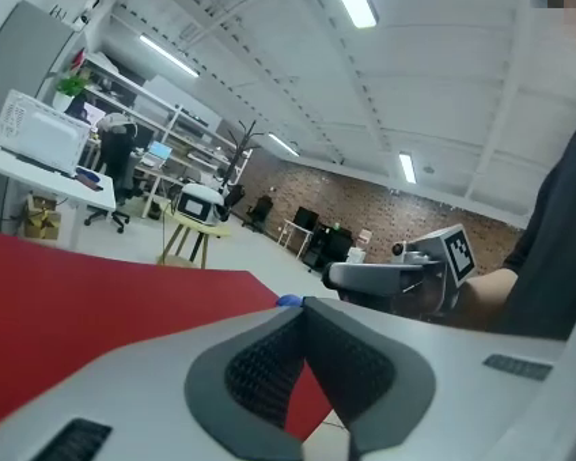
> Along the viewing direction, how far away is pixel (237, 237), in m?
4.38 metres.
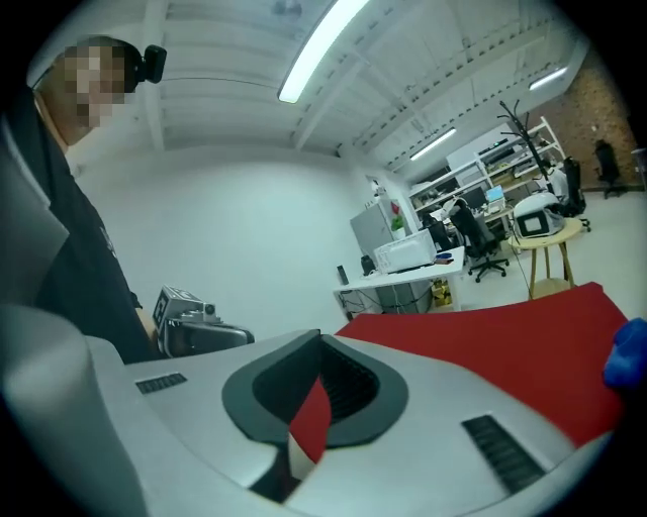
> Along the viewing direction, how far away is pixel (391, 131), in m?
2.13 metres.
